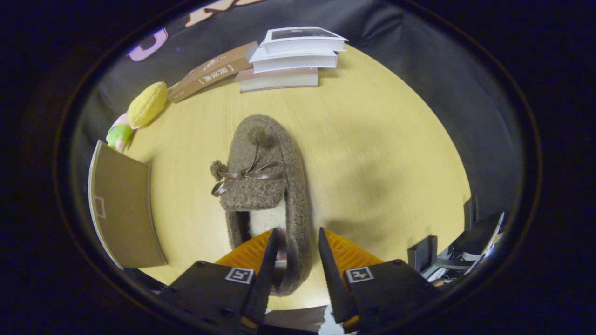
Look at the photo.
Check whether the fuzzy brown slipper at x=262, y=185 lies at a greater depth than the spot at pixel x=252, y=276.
yes

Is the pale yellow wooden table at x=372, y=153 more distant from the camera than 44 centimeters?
no

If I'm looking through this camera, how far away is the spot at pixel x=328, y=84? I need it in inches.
Estimated at 10.8 inches.

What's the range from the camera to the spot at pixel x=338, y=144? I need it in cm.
Roughly 22.7 centimeters.

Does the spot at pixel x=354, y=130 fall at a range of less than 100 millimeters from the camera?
no

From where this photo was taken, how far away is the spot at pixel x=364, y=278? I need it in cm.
Looks like 5.7 centimeters.

